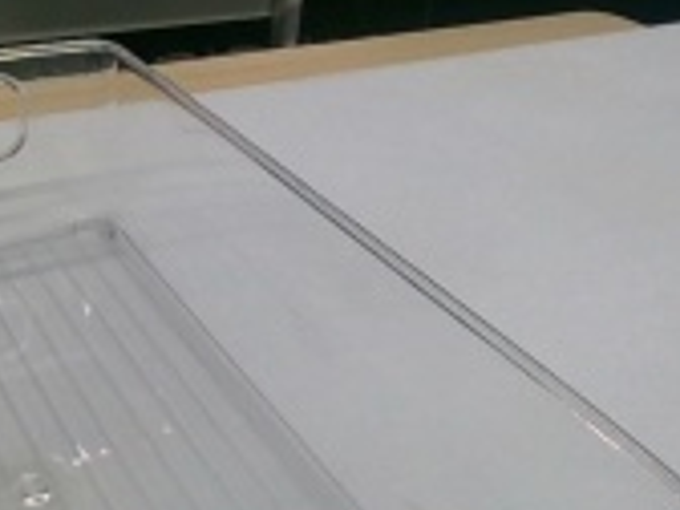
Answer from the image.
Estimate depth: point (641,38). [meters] Maybe 0.670 m.
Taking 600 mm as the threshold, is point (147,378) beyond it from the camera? no
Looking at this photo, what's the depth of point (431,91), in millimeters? Depth: 526 mm.
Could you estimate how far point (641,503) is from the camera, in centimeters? It's 16.9 cm away.
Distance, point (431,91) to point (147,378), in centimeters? Roughly 30.7 cm.
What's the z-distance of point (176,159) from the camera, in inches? Depth: 11.6 in.
